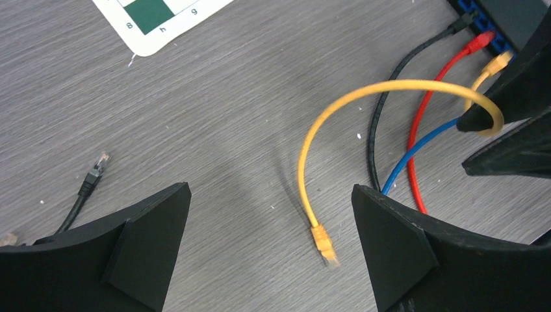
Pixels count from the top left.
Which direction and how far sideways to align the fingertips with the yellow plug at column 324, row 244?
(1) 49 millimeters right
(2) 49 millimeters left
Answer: 1
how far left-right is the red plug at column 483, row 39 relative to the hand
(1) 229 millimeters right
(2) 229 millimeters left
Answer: 1
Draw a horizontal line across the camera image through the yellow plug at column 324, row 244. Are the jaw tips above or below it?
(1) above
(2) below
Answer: 1
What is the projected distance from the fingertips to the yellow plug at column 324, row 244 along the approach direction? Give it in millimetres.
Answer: 24 millimeters
